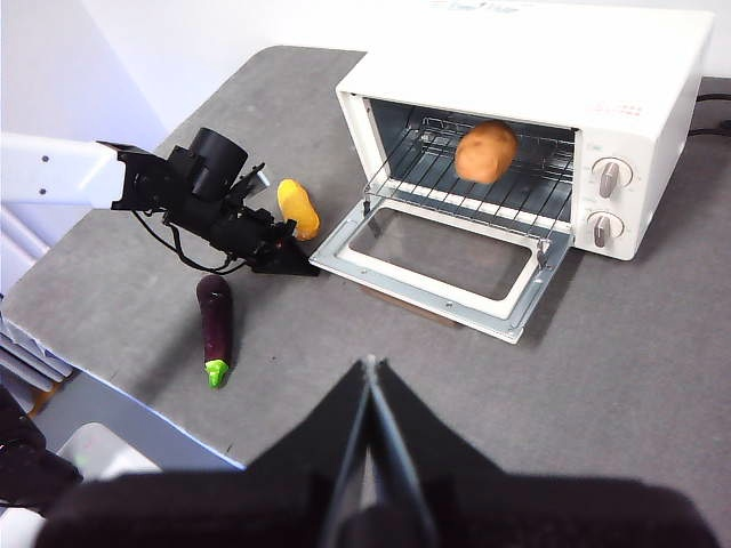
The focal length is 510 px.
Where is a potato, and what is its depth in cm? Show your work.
Location: (488, 152)
Endpoints: (460, 178), (510, 128)
Size in the image = √((510 − 460)² + (178 − 128)²) = 71 px
True size ≈ 8.1 cm
Distance = focal length × true size / size in the image = 510 × 8.1 / 71 = 58.2 cm
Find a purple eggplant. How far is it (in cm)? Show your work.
Location: (215, 325)
Endpoints: (203, 332), (233, 329)
Size in the image = √((233 − 203)² + (332 − 329)²) = 30 px
True size ≈ 3.8 cm
Distance = focal length × true size / size in the image = 510 × 3.8 / 30 = 64.6 cm
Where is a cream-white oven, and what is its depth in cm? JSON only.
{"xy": [537, 69], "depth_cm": 54.4}
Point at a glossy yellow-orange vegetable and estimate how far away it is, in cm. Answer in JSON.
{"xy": [298, 206], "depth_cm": 76.1}
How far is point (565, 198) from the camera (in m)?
0.599
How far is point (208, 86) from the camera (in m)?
1.429
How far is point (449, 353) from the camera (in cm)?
60.0
